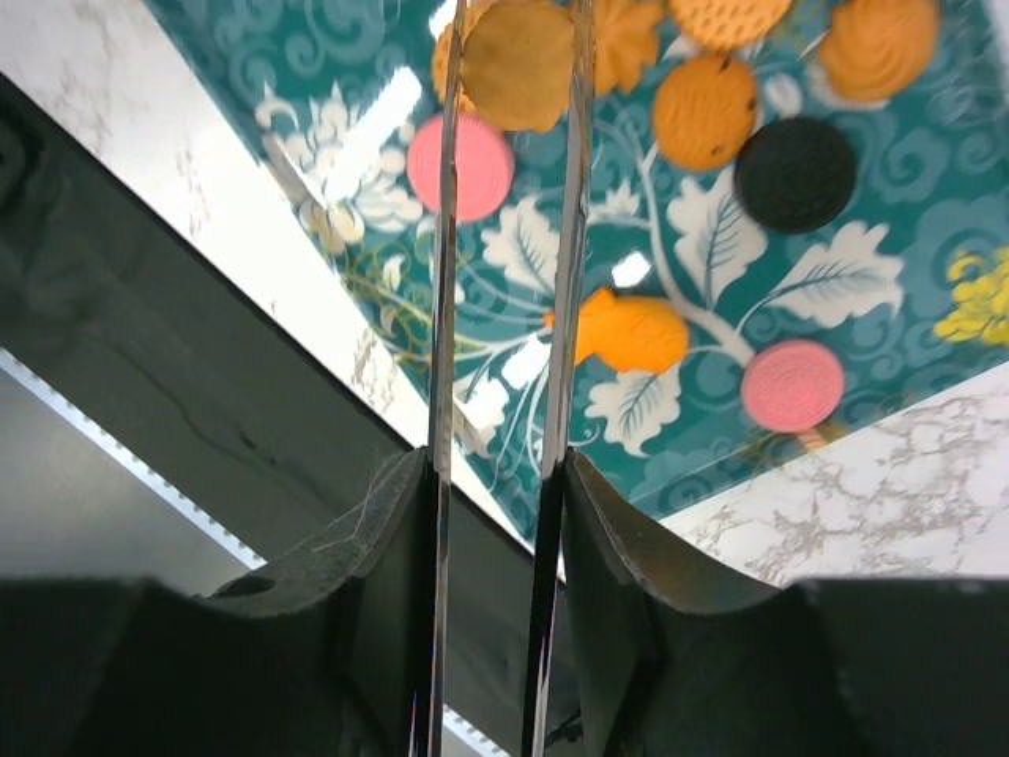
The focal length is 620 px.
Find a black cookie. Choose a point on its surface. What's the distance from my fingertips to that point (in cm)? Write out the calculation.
Where the fingertips would meet: at (493, 466), depth ≈ 14.9 cm
Black cookie: at (796, 166), depth ≈ 24.2 cm
Ahead = object depth - fingertip depth = 24.2 - 14.9 = 9.3 cm
Right of the fingertips ≈ 11.9 cm
Down from the fingertips ≈ -10.5 cm
Straight-line distance = √(ahead² + right² + down²) = √(9.3² + 11.9² + (-10.5)²) = 18.4 cm
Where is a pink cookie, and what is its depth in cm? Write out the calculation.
Position in the image: (793, 382)
Opposite edges: (746, 410), (839, 363)
Apparent size = √((839 - 746)² + (410 - 363)²) = 104 px
True size ≈ 4.5 cm
Depth = focal length · true size / apparent size = 620 · 4.5 / 104 = 26.8 cm
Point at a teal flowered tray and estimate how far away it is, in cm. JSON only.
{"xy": [899, 284], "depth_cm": 26.6}
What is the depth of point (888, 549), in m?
0.318
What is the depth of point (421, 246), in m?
0.281
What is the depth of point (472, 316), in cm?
29.1
